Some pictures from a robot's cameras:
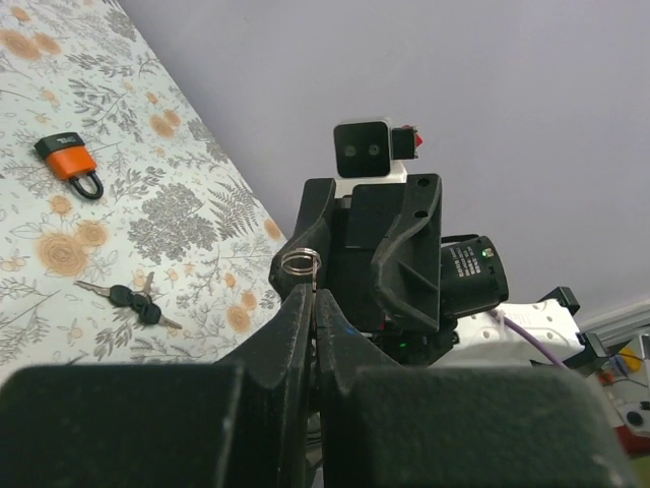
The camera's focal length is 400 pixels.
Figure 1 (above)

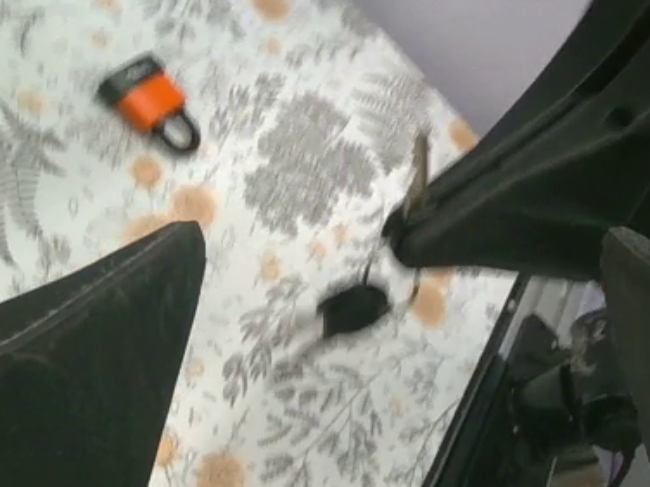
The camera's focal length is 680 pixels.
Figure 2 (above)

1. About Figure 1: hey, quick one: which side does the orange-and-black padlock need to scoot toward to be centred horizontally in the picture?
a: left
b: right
b
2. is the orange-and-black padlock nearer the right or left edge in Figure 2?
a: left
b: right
a
